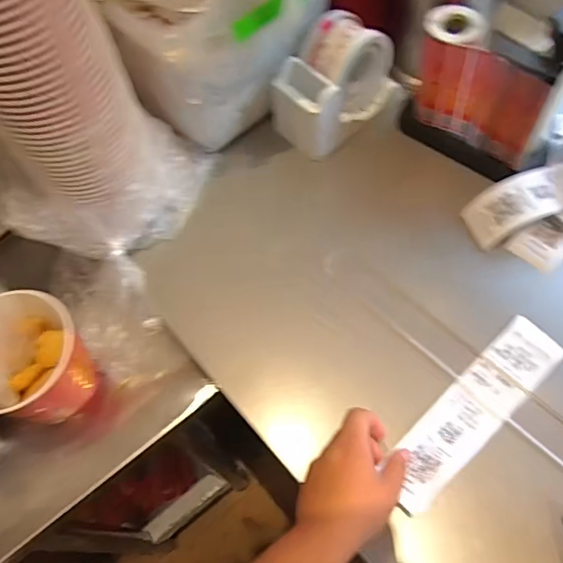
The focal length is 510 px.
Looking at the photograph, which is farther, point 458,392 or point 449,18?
point 449,18

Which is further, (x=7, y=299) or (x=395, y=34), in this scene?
(x=395, y=34)

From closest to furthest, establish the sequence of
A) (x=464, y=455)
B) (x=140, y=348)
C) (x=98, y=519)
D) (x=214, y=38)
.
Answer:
1. (x=464, y=455)
2. (x=214, y=38)
3. (x=140, y=348)
4. (x=98, y=519)

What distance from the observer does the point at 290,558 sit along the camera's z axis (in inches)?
12.93

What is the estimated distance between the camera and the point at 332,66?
0.598m

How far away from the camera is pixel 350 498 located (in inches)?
14.00

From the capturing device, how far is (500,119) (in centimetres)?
55.0

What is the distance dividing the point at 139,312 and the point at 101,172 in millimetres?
149

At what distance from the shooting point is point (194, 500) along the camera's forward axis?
3.509 feet

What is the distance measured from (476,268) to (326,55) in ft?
1.215

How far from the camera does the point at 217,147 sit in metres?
0.647

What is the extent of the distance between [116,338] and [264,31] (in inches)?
14.09

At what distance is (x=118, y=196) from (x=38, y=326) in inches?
6.71

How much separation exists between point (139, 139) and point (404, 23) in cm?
35.1

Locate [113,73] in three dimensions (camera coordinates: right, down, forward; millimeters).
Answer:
(-160, -198, 513)

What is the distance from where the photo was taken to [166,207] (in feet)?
2.002

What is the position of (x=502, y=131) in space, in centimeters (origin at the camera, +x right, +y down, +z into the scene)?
(24.2, -16.2, 55.7)

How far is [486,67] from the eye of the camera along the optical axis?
1.709ft

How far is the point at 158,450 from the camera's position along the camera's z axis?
1.053 m

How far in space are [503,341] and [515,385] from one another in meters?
0.048

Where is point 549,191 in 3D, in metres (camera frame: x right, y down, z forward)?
(0.287, -0.095, 0.539)

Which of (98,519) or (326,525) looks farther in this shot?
(98,519)

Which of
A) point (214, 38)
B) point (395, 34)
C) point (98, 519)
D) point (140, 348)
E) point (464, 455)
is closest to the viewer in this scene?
point (464, 455)
